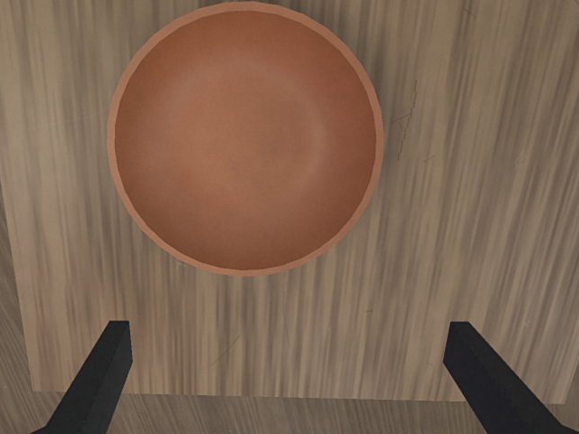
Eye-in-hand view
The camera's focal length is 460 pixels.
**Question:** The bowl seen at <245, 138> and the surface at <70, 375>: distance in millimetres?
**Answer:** 162

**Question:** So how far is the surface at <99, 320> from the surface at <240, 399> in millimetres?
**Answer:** 89

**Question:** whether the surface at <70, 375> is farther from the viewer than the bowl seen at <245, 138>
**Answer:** yes

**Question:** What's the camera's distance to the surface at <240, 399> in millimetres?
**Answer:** 256

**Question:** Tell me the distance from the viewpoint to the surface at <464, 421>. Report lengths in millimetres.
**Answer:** 272

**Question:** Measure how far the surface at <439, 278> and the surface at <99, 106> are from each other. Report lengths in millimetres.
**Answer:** 182

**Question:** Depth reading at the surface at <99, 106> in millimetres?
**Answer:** 196

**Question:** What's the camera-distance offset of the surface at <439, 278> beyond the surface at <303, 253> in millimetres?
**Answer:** 37

